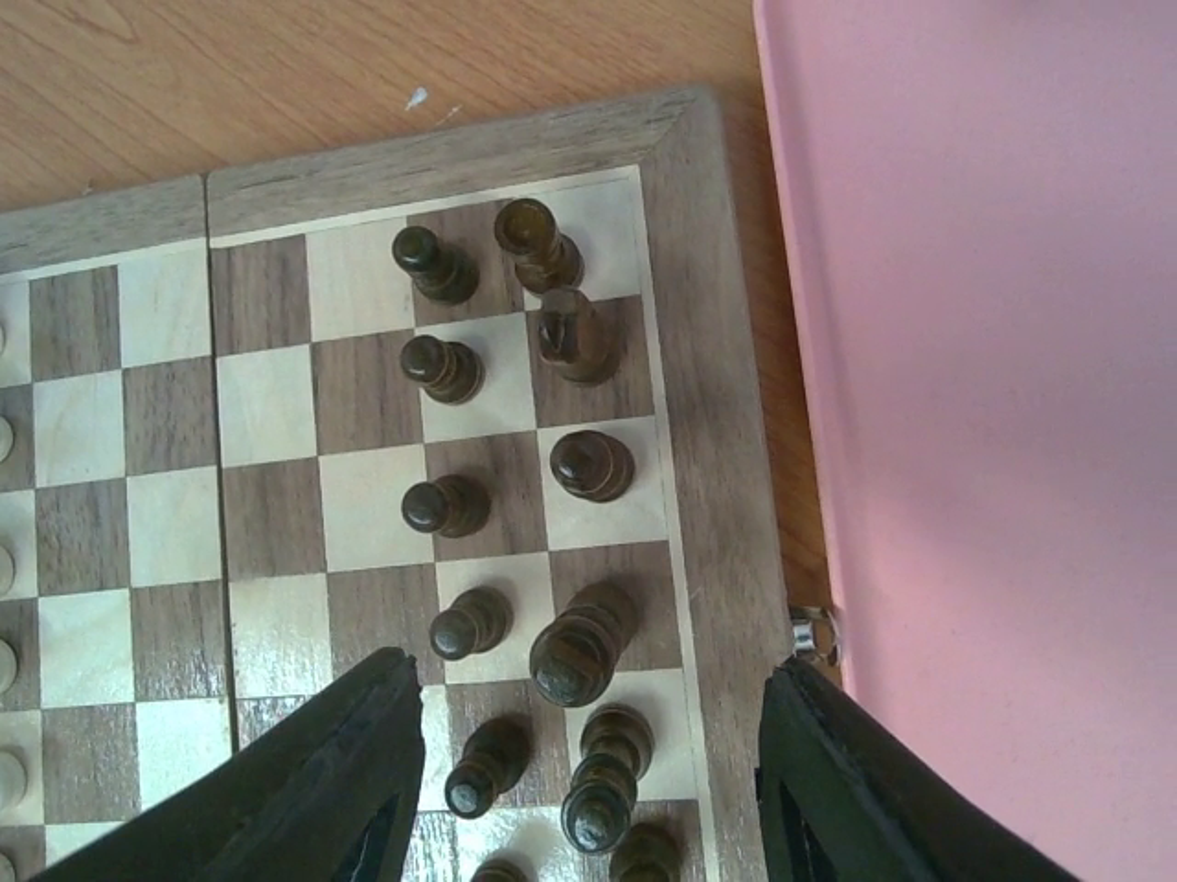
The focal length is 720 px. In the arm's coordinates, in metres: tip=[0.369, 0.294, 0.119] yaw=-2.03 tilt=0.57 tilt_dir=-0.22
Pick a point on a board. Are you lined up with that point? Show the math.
Board: pixel (284, 432)
Going straight down, the gripper lands at: (649, 615)
Error right in the picture: about -0.097 m
Error up in the picture: about 0.046 m
Picture right, in the arm's axes = (cos(yaw), sin(yaw)) = (cos(-2.03), sin(-2.03)) = (-0.443, -0.896)
Picture up, in the arm's axes = (-sin(yaw), cos(yaw)) = (0.896, -0.443)
Move = error right * picture right + error up * picture up = -0.097 * (-0.443, -0.896) + 0.046 * (0.896, -0.443) = (0.084, 0.067) m
Goal = tip + move = (0.369, 0.294) + (0.084, 0.067) = (0.453, 0.361) m
Length of the move = sqrt(0.084^2 + 0.067^2) = 0.107 m
Lined up (within 0.02 m)? 0.107 >= 0.02, so no
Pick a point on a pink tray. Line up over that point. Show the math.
Pink tray: pixel (979, 151)
Going straight down, the gripper lands at: (649, 615)
Error right in the picture: about 0.087 m
Error up in the picture: about 0.121 m
Picture right, in the arm's axes = (cos(yaw), sin(yaw)) = (cos(-2.03), sin(-2.03)) = (-0.443, -0.896)
Picture up, in the arm's axes = (-sin(yaw), cos(yaw)) = (0.896, -0.443)
Move = error right * picture right + error up * picture up = 0.087 * (-0.443, -0.896) + 0.121 * (0.896, -0.443) = (0.070, -0.132) m
Goal = tip + move = (0.369, 0.294) + (0.070, -0.132) = (0.439, 0.162) m
Length of the move = sqrt(0.070^2 + (-0.132)^2) = 0.149 m
Lined up to begin with (within 0.02 m)? 0.149 >= 0.02, so no
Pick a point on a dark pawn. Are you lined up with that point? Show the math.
Dark pawn: pixel (444, 271)
Going straight down, the gripper lands at: (649, 615)
Error right in the picture: about -0.047 m
Error up in the picture: about 0.082 m
Picture right, in the arm's axes = (cos(yaw), sin(yaw)) = (cos(-2.03), sin(-2.03)) = (-0.443, -0.896)
Picture up, in the arm's axes = (-sin(yaw), cos(yaw)) = (0.896, -0.443)
Move = error right * picture right + error up * picture up = -0.047 * (-0.443, -0.896) + 0.082 * (0.896, -0.443) = (0.094, 0.006) m
Goal = tip + move = (0.369, 0.294) + (0.094, 0.006) = (0.463, 0.300) m
Length of the move = sqrt(0.094^2 + 0.006^2) = 0.094 m
Lined up (within 0.02 m)? 0.094 >= 0.02, so no
